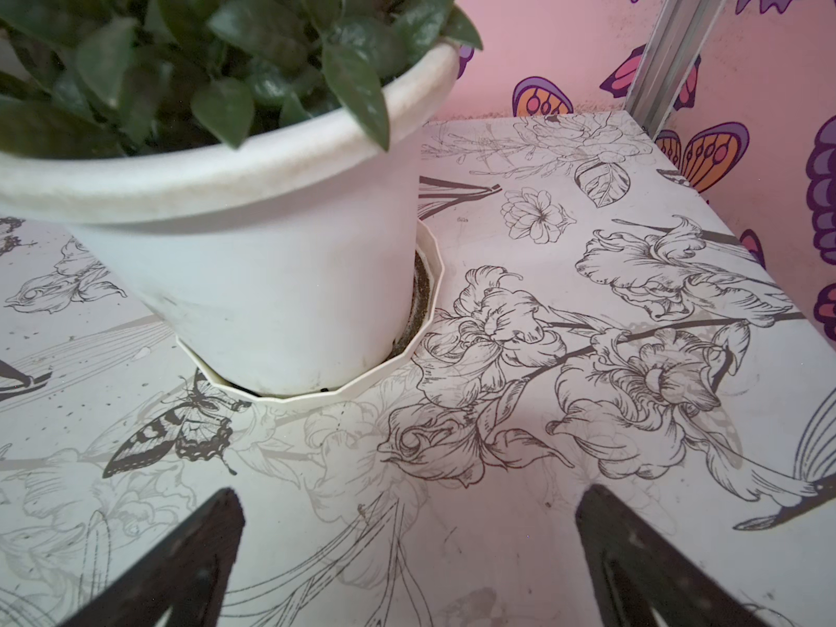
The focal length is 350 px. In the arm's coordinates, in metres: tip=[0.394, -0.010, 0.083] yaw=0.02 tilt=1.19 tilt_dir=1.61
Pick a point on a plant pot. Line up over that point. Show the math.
Plant pot: pixel (268, 281)
Where the gripper would land: (417, 556)
Offset right in the picture ≈ -0.046 m
Offset up in the picture ≈ 0.057 m
Picture right, in the arm's axes = (cos(yaw), sin(yaw)) = (cos(0.02), sin(0.02)) = (1.000, 0.020)
Picture up, in the arm's axes = (-sin(yaw), cos(yaw)) = (-0.020, 1.000)
Move = offset right · picture right + offset up · picture up = -0.046 · (1.000, 0.020) + 0.057 · (-0.020, 1.000) = (-0.047, 0.056) m
Target = tip + move = (0.394, -0.010) + (-0.047, 0.056) = (0.347, 0.046) m
Distance to move = √((-0.047)² + 0.056²) = 0.073 m
Lined up before moving (within 0.02 m)? 0.073 ≥ 0.02, so no
